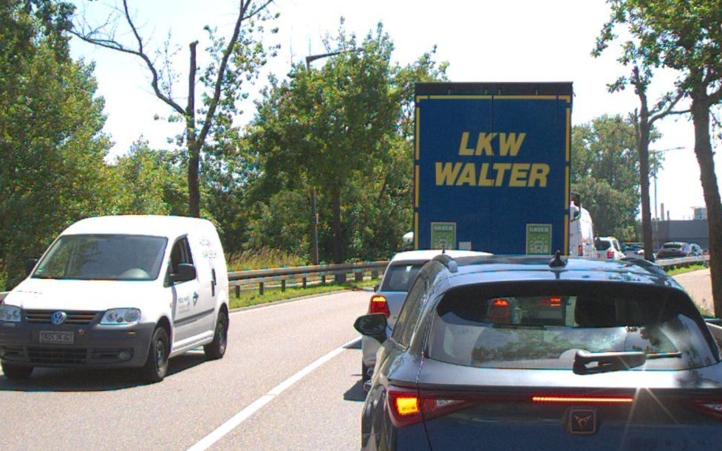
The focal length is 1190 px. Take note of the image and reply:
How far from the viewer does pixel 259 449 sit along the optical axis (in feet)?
29.3

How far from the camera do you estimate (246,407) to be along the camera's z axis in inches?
443

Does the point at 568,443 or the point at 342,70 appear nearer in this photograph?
the point at 568,443

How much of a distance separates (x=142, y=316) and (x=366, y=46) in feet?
89.7

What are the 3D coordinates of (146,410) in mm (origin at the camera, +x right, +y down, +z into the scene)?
(-1970, 1620, 11042)

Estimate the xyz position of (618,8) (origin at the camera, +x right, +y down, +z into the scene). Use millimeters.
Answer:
(3275, -2637, 15099)

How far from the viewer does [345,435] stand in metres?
9.51

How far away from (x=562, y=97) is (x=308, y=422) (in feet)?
33.4

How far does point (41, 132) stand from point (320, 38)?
13479 millimetres

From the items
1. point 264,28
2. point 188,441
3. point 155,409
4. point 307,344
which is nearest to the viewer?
point 188,441

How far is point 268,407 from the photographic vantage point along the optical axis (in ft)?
36.9

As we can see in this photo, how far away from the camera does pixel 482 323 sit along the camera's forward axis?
4.82m

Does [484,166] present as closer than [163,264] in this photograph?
No

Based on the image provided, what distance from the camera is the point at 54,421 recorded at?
10.2 metres

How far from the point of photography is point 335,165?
132 feet

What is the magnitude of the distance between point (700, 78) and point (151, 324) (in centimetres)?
785

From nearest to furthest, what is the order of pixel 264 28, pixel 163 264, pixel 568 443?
pixel 568 443, pixel 163 264, pixel 264 28

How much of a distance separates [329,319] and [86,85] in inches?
437

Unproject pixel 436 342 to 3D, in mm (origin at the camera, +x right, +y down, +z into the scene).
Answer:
(308, 453, 4842)

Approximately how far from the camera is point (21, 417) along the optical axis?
1043cm

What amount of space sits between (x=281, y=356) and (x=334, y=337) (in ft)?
10.2

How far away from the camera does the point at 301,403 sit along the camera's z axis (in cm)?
1150

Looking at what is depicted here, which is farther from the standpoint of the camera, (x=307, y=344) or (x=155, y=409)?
(x=307, y=344)
